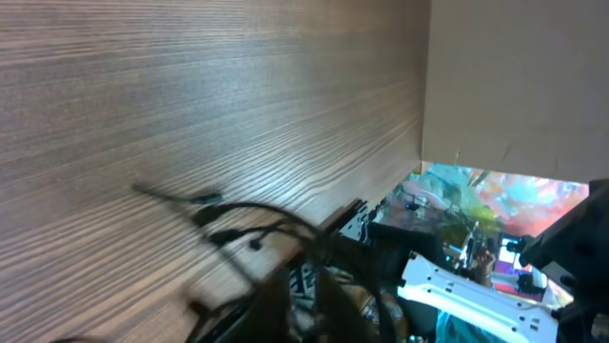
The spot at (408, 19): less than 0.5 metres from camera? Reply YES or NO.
NO.
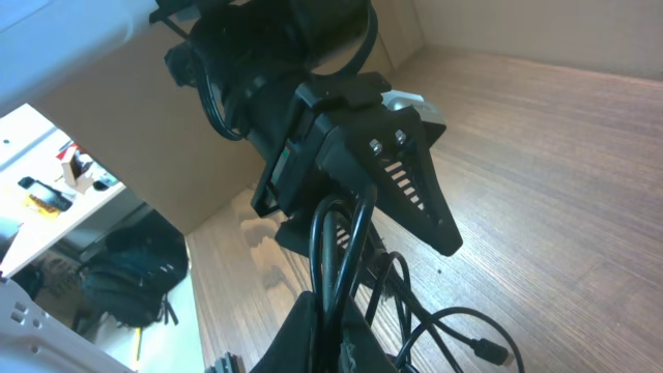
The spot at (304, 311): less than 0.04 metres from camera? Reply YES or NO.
NO.
